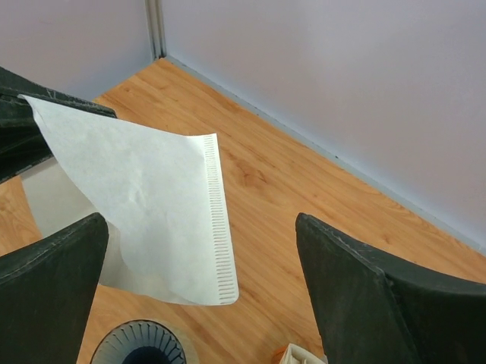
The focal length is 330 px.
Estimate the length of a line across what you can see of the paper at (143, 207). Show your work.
Physical size: about 10.9 cm
Endpoints: (24, 184), (229, 225)
Size in pixels = sqrt((229 - 24)^2 + (225 - 184)^2) = 209 px
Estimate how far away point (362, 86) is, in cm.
57.9
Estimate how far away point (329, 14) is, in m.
0.55
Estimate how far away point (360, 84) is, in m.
0.58
